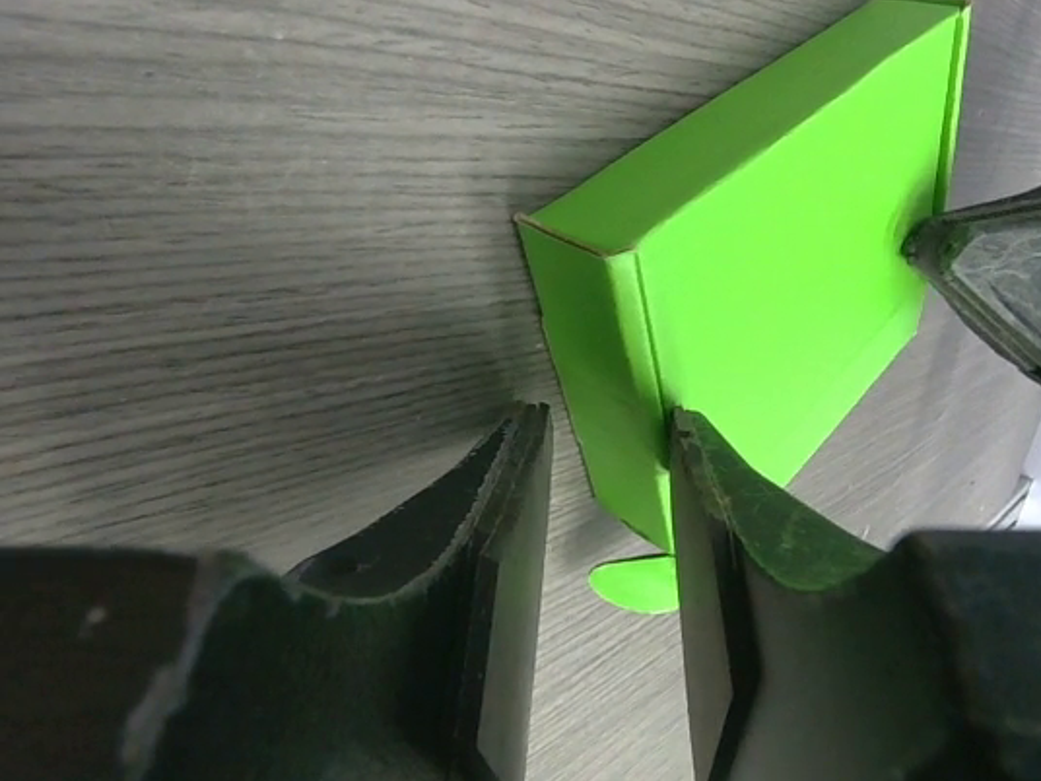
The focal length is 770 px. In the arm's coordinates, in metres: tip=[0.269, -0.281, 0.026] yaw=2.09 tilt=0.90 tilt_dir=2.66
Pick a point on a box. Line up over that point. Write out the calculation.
Box: pixel (777, 232)
Where the gripper would land: (606, 424)
Error right in the image ≈ 0.041 m
Error up in the image ≈ 0.032 m
Image right, in the arm's axes = (cos(yaw), sin(yaw)) = (cos(2.09), sin(2.09)) = (-0.496, 0.868)
Image up, in the arm's axes = (-sin(yaw), cos(yaw)) = (-0.868, -0.496)
Move = error right × image right + error up × image up = 0.041 × (-0.496, 0.868) + 0.032 × (-0.868, -0.496) = (-0.048, 0.020) m
New position = tip + move = (0.269, -0.281) + (-0.048, 0.020) = (0.221, -0.261) m
Length of the move = √((-0.048)² + 0.020²) = 0.052 m
Lined up before moving (within 0.02 m)? 0.052 ≥ 0.02, so no
